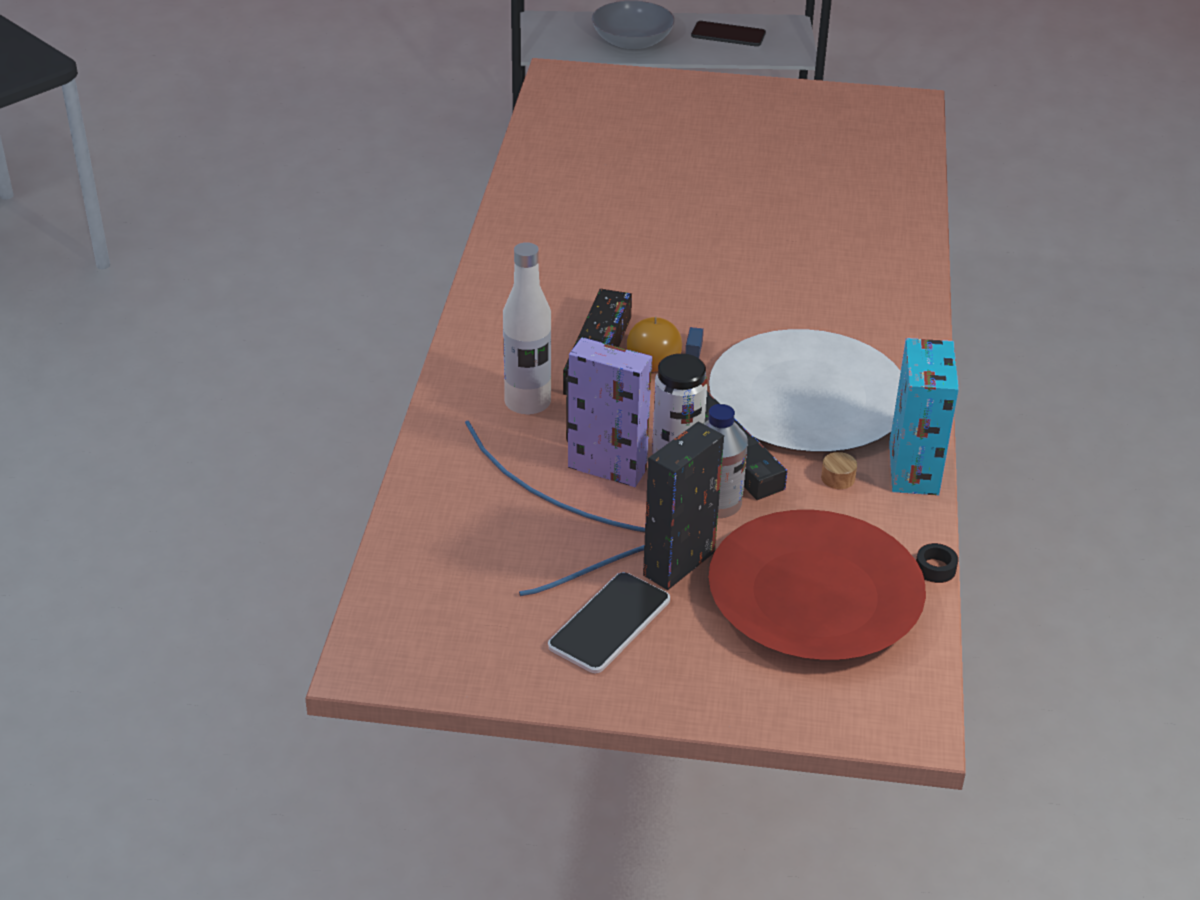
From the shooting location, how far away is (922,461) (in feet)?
7.01

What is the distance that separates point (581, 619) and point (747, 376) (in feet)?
1.65

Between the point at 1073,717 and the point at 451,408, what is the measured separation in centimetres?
116.1

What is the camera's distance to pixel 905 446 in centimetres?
212.5

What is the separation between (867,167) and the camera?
2771 mm

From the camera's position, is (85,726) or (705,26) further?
(705,26)

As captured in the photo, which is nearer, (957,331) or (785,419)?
(785,419)

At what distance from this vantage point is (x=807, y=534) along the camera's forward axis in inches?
82.46

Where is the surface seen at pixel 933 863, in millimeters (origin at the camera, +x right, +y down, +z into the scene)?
(481, 596, 2568)

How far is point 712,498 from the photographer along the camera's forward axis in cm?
201.6

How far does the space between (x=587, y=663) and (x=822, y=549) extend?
0.33m

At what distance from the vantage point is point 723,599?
1996 millimetres

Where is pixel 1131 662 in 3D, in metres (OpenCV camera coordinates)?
(0.861, 0.344, 2.884)

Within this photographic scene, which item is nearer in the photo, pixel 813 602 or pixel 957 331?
pixel 813 602

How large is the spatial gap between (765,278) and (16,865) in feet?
4.45

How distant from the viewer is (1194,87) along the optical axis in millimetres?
4410

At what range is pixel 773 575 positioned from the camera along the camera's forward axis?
6.723ft
